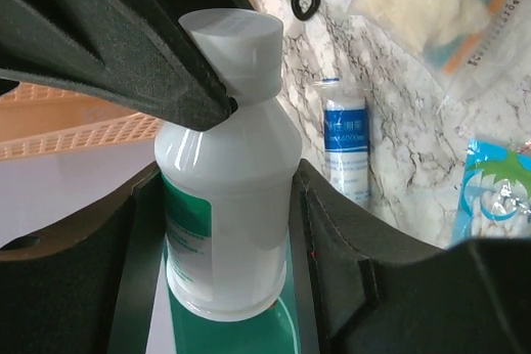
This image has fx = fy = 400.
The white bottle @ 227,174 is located 42 mm from the end effector's fingertips.
